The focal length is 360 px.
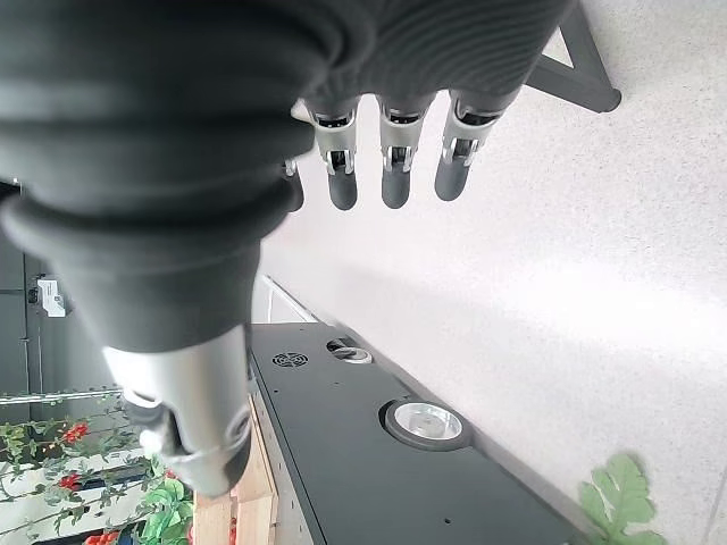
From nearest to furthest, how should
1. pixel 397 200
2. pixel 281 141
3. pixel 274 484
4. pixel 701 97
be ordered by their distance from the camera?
1. pixel 281 141
2. pixel 397 200
3. pixel 701 97
4. pixel 274 484

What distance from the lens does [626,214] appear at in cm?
49.1

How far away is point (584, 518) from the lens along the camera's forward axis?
54.0 cm

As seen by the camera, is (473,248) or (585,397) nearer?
(585,397)

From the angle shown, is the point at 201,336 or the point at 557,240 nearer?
the point at 201,336

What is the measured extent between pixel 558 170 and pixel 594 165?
60 millimetres

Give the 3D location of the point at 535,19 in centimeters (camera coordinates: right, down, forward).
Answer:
(3.9, -5.6, 7.5)

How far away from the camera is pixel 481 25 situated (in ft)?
0.240

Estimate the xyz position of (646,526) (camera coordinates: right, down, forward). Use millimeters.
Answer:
(389, 307, 460)

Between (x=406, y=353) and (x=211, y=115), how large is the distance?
108.2 centimetres

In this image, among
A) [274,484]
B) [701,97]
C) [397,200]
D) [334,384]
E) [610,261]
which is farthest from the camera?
[334,384]

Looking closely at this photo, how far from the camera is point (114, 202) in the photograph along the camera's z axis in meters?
0.049

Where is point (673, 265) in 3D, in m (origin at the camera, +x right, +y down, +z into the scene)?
(0.403, -0.030, 0.443)

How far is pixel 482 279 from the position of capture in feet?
2.484

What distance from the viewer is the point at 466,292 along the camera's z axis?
805mm

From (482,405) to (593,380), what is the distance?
0.854 ft

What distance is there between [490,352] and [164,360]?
2.476 ft

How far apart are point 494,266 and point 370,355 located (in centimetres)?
66.4

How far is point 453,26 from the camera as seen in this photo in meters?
0.072

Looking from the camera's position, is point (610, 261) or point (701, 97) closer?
point (701, 97)

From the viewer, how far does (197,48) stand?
4.6 centimetres

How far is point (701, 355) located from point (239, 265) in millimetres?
564

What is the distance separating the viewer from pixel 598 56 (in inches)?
19.79
